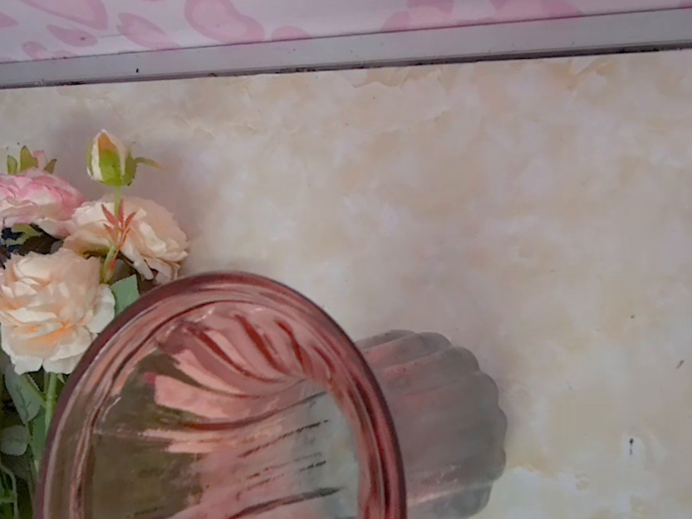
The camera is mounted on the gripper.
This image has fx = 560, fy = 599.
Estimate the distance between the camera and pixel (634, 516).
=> 27.7 cm
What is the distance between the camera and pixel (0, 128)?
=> 51.5 cm
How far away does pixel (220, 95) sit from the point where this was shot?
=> 43.3 cm
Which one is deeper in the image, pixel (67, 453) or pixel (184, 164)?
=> pixel (184, 164)
